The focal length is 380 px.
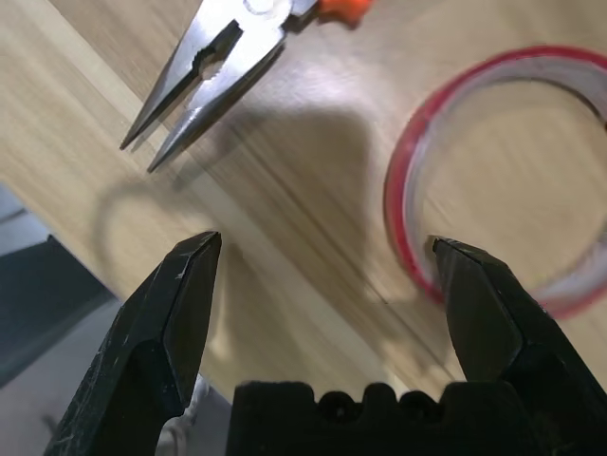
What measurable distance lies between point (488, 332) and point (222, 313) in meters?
0.080

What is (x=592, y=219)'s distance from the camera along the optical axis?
0.120 m

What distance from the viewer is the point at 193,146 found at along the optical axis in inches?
4.68

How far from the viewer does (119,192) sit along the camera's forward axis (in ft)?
0.390

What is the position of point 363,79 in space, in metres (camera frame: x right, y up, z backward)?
(0.020, 0.045, -0.114)

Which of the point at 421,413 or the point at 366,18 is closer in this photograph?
the point at 421,413

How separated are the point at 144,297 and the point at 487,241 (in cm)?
10.4

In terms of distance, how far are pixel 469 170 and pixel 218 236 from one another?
0.268 feet

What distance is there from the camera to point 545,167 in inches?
4.60

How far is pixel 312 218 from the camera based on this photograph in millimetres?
121

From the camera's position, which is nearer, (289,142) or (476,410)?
(476,410)

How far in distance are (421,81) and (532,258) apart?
0.223 feet

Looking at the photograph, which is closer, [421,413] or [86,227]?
[421,413]

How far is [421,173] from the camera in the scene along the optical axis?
0.117 meters

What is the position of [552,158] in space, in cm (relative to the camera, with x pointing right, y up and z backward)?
(7.9, 2.1, -11.6)

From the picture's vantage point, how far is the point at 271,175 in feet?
0.387

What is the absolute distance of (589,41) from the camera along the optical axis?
0.366 ft
